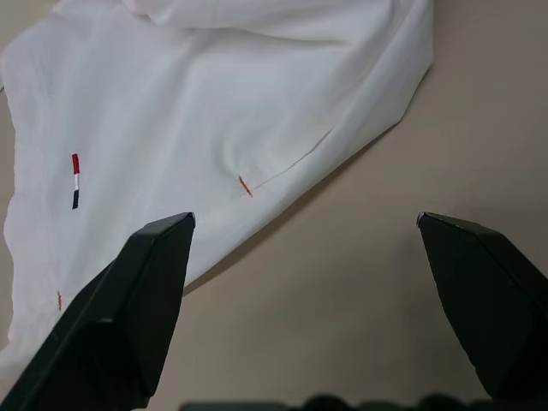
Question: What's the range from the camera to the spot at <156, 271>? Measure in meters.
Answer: 0.070

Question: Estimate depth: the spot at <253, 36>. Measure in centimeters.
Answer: 17.6

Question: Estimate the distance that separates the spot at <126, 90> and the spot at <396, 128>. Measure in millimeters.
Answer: 164

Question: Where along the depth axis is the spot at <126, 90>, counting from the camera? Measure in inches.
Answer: 8.2

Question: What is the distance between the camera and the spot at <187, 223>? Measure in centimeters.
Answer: 9.8

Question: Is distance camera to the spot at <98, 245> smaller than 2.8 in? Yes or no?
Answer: No.

